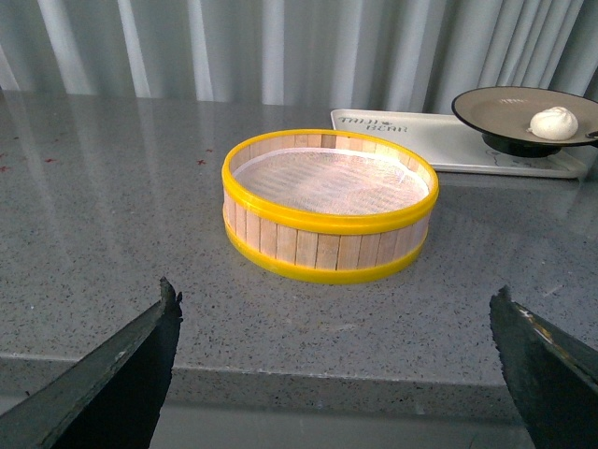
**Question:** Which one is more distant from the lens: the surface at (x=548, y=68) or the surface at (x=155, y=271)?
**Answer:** Seen from the camera, of the surface at (x=548, y=68) and the surface at (x=155, y=271) the further one is the surface at (x=548, y=68).

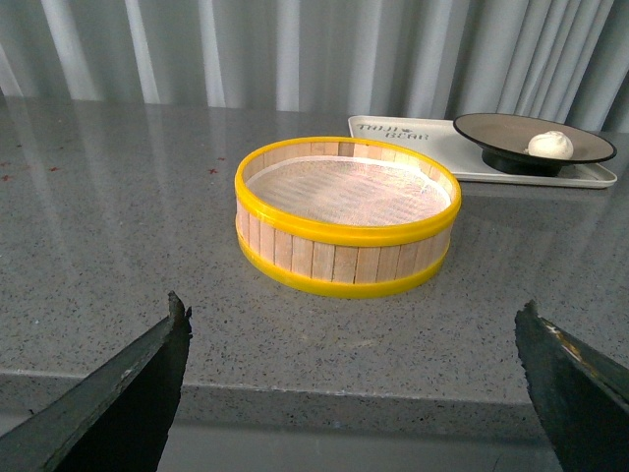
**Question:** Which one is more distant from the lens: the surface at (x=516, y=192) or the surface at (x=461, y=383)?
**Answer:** Seen from the camera, of the surface at (x=516, y=192) and the surface at (x=461, y=383) the further one is the surface at (x=516, y=192).

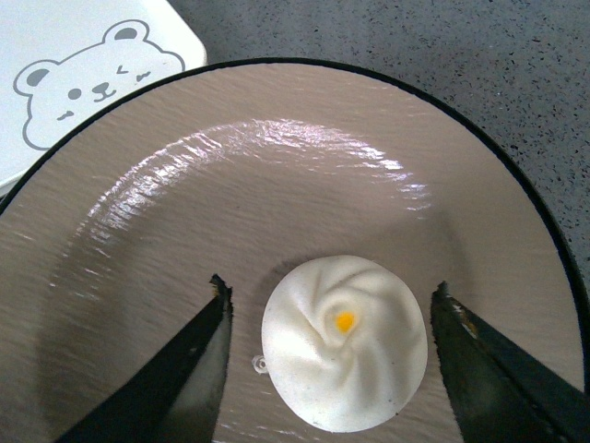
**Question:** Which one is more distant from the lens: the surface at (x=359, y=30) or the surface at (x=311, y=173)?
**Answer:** Seen from the camera, of the surface at (x=359, y=30) and the surface at (x=311, y=173) the further one is the surface at (x=359, y=30).

